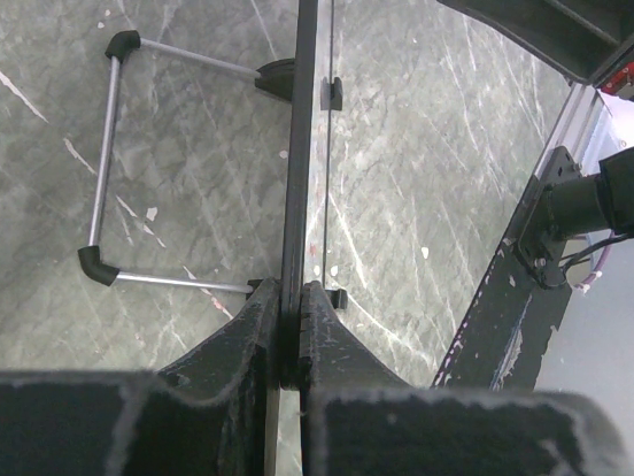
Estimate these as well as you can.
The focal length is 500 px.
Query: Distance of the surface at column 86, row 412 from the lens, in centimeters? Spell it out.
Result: Four centimetres
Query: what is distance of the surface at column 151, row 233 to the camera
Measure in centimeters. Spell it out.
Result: Thirty centimetres
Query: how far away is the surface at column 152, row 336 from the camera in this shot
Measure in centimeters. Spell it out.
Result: Twenty-nine centimetres
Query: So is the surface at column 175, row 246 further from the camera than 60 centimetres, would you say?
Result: No
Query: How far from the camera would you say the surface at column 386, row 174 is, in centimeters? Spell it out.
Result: Forty-three centimetres
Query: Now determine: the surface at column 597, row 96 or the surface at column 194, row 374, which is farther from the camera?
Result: The surface at column 597, row 96
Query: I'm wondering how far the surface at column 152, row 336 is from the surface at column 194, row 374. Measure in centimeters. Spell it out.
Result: Twenty-two centimetres
